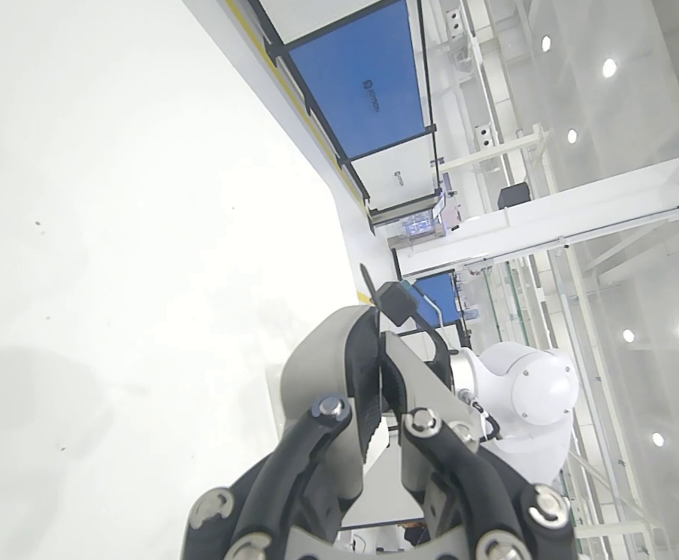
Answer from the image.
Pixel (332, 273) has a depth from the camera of 26.6in.
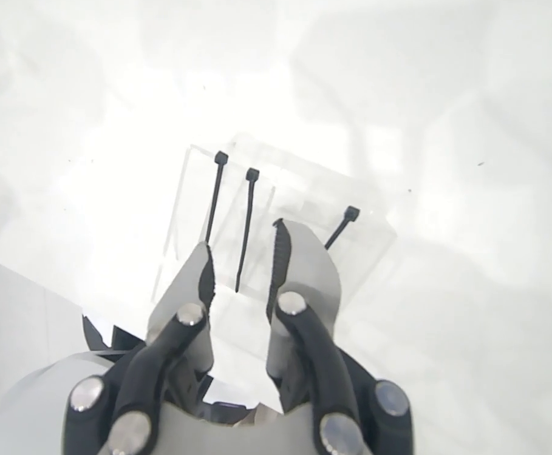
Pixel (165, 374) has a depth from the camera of 2.4in.
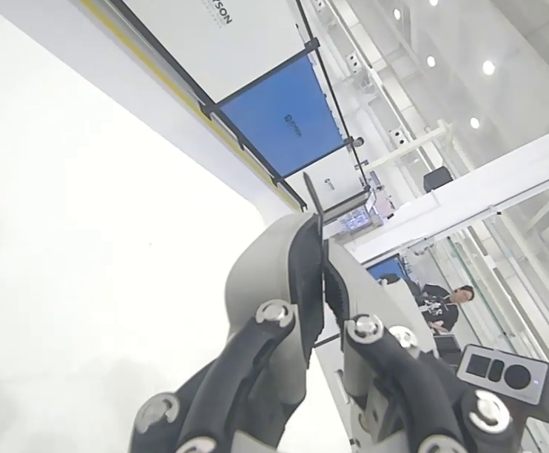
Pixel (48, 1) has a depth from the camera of 66.7in.
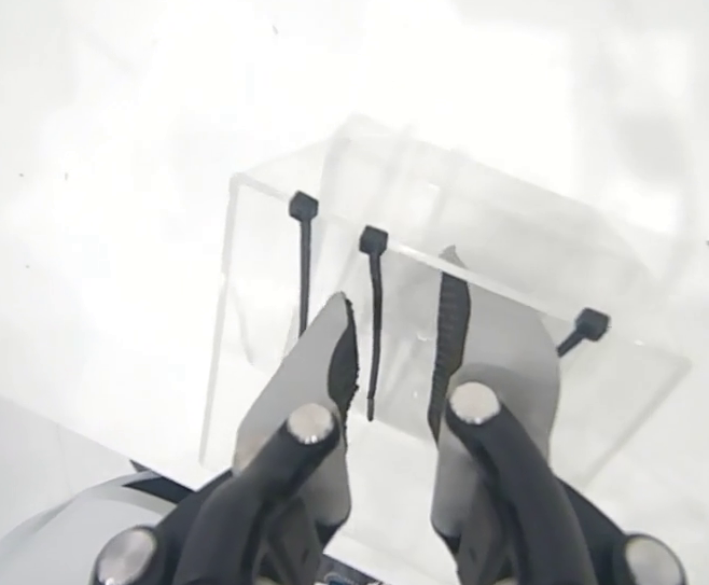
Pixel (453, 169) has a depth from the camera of 4.8in.
